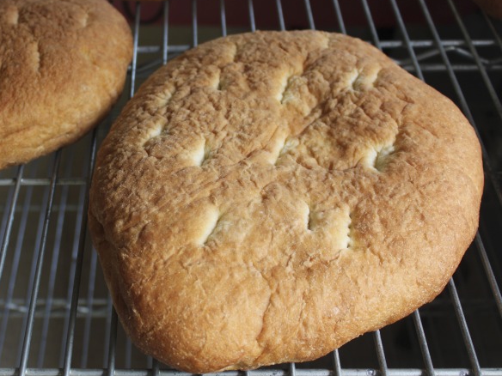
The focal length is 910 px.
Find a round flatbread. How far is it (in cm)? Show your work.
Position in the image: (281, 199)
Edges: (99, 254), (477, 141)
Span in the image = sqrt((477 - 99)^2 + (254 - 141)^2) = 395 px
Real span: about 22.5 cm
Distance from the camera = focal length * real span / span in the image = 910 * 22.5 / 395 = 51.8 cm
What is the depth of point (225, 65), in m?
0.61
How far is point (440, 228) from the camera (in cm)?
50.5
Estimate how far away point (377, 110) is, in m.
0.56
